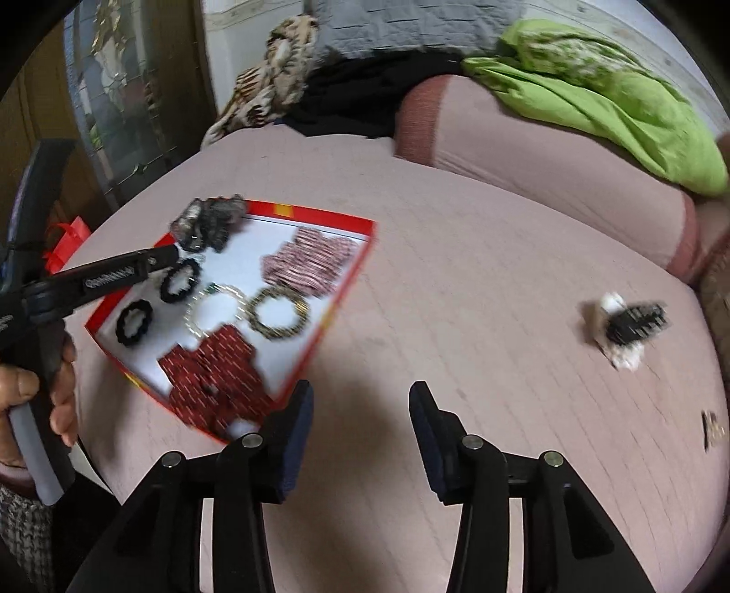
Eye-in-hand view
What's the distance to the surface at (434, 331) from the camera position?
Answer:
24.9cm.
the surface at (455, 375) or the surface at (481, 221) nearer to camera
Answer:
The surface at (455, 375).
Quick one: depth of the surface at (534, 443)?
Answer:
18.0cm.
